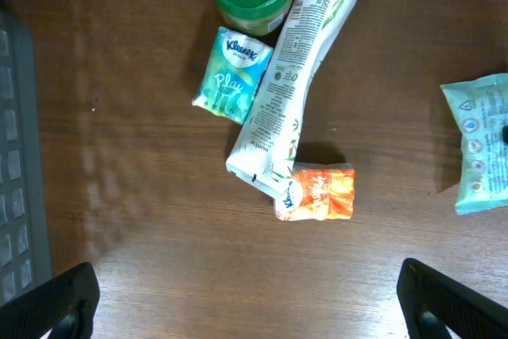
From the wrist camera, does the orange packet near <317, 198> show up left or right of the gripper? right
Estimate how much forward motion is left before the fingertips draw level with the white tube near <261, 160>. In centimetres, please. Just the number. 18.5
Within 3 cm, is the end effector aimed at the blue-green Kleenex pack near <240, 57>? (yes/no) no
For alignment with the mint-green packet near <505, 179>, what lateral step should the arm take in centimetres? right by 21.6
How far forward is the blue-green Kleenex pack near <240, 57>, measured from the fingertips along where the gripper points in centimetres? Just the number. 21.2
Does the ray from the fingers go within 1.9 cm of the white tube near <261, 160>? (yes/no) no
Ignoring left-right and up-down, how far ahead of the fingers along the gripper's axis is the mint-green packet near <505, 179> in centimetres? Just the number. 15.6
